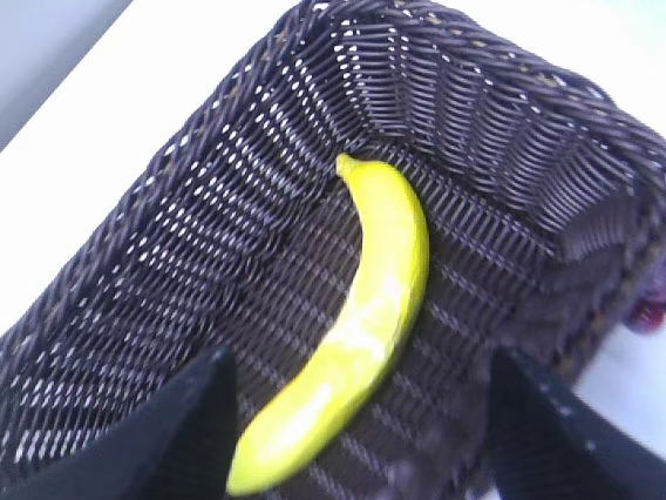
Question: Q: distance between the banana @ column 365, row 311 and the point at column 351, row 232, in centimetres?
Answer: Approx. 5.3 cm

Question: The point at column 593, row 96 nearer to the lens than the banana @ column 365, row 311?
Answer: Yes

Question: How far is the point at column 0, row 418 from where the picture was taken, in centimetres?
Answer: Approx. 26.0 cm

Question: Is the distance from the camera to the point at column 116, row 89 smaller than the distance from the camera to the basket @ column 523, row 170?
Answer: No

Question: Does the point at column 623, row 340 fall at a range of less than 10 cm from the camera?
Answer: No

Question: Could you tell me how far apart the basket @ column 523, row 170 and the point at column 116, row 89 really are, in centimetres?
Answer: Approx. 28.3 cm

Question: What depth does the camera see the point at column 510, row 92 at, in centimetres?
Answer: Approx. 24.4 cm

